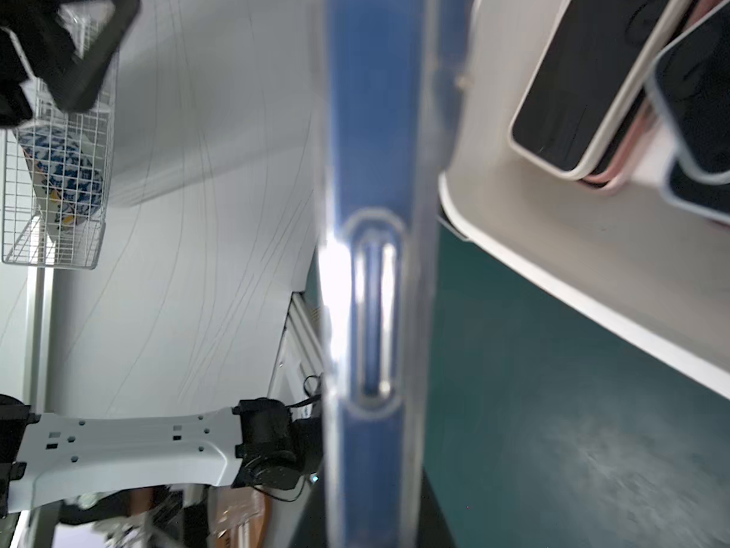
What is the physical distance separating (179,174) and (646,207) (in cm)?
59.4

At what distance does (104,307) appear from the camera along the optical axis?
650 millimetres

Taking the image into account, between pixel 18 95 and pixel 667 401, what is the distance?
381 millimetres

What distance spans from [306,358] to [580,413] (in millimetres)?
467

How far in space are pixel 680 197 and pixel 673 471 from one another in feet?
0.451

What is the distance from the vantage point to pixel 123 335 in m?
0.683

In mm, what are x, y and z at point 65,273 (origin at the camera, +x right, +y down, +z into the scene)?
(-457, -3, 606)

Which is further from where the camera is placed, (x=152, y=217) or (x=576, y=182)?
(x=152, y=217)

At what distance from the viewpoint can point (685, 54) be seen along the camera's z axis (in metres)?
0.194

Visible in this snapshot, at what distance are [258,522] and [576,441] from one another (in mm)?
708

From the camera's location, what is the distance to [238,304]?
2.417 feet

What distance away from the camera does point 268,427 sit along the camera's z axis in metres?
0.463

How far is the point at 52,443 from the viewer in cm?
35.9

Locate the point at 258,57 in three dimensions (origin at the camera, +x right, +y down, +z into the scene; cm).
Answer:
(-15.9, -30.3, 57.8)

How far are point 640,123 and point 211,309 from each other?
671mm

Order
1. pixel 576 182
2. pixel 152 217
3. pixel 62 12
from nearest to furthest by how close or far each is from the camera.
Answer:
pixel 62 12, pixel 576 182, pixel 152 217

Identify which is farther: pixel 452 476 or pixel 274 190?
pixel 274 190

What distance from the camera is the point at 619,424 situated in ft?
0.822

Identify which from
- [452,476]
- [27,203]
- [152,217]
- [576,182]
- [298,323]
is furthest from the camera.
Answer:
[298,323]

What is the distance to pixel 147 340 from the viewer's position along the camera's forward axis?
0.703 m

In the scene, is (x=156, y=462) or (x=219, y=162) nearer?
(x=156, y=462)

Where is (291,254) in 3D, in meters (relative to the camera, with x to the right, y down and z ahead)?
(-0.133, -0.036, 0.733)

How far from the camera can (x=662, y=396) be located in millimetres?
232
